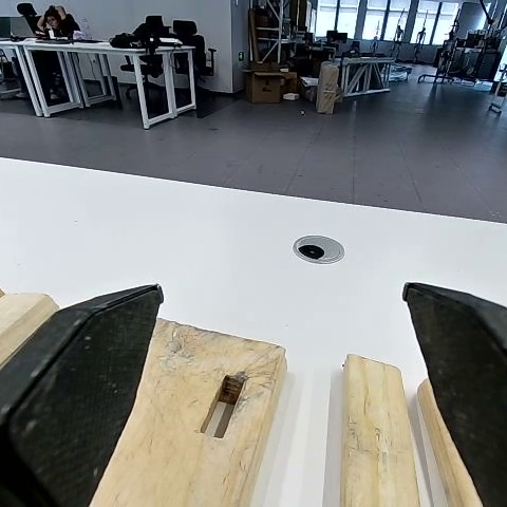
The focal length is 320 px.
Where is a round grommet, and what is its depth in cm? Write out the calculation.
Position in the image: (313, 248)
Edge pixels: (294, 249), (343, 249)
Size in the image = 343 - 294 = 49 px
Physical size ≈ 5.7 cm
Distance = focal length * physical size / size in the image = 320 * 5.7 / 49 = 37.2 cm
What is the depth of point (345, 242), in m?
0.381
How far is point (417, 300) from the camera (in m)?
0.092
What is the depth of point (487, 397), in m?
0.063
